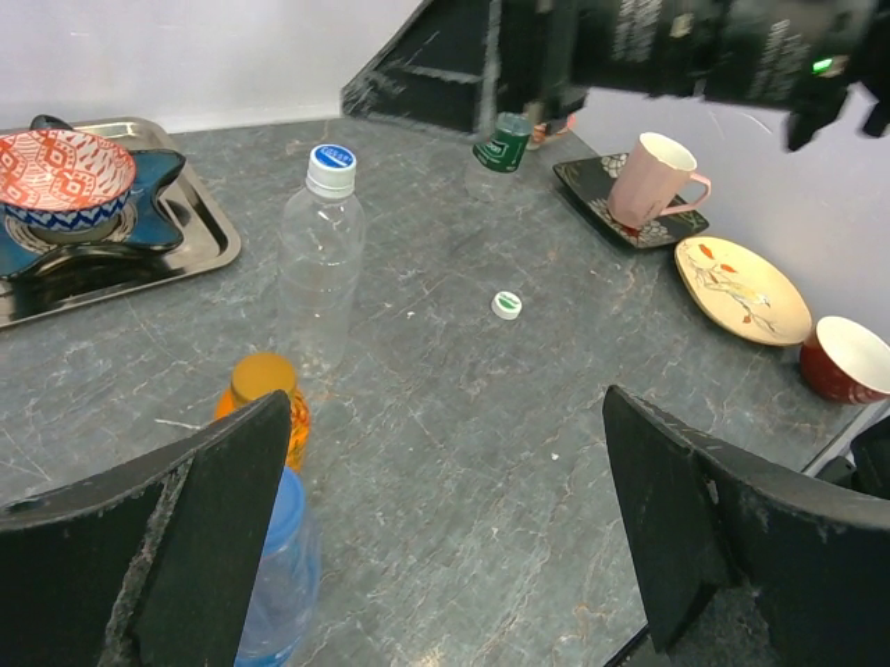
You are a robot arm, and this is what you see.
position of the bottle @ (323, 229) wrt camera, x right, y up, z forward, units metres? -0.088, 0.071, 0.367
